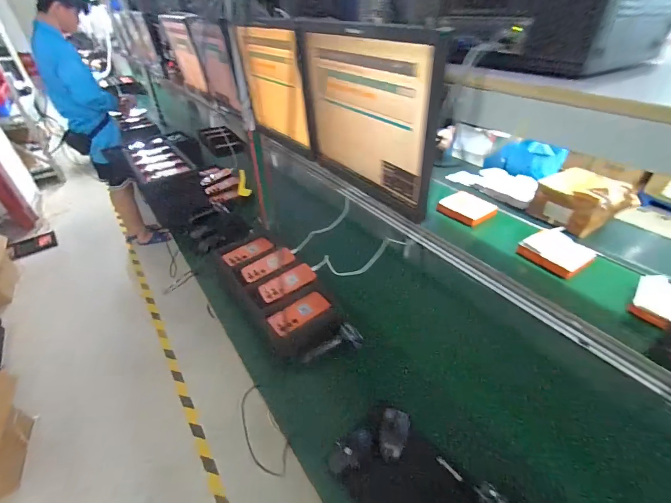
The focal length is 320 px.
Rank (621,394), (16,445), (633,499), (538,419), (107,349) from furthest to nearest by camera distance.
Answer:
(107,349)
(16,445)
(621,394)
(538,419)
(633,499)

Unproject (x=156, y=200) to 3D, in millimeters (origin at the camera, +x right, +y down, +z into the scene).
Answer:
(-731, -208, 1303)

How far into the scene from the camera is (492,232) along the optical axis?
4.628 feet

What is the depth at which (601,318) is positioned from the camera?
42.77 inches

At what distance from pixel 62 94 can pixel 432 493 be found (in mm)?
2419

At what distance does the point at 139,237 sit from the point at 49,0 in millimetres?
1395

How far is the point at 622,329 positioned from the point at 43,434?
2249 millimetres

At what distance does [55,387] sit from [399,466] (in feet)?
5.263

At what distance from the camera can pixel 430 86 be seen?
47.4 centimetres

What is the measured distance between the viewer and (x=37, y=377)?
4.685 feet

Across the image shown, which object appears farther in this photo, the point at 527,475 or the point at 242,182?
the point at 242,182

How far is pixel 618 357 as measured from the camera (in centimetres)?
82.8

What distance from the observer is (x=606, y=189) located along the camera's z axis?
48.34 inches

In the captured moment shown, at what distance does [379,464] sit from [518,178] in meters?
1.443

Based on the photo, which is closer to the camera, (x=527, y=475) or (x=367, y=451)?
(x=527, y=475)

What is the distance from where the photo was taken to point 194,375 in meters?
1.622

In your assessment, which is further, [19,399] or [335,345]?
[19,399]

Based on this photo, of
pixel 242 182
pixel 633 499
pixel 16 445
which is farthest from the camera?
pixel 16 445

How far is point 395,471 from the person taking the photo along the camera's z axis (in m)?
0.657

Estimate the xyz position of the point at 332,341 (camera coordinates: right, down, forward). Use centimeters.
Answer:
(-0.7, 24.1, 85.6)

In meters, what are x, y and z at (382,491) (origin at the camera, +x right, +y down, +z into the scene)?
(0.094, 0.477, 0.633)

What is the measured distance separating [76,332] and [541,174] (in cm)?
241.6

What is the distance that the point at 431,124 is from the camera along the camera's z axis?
516 mm
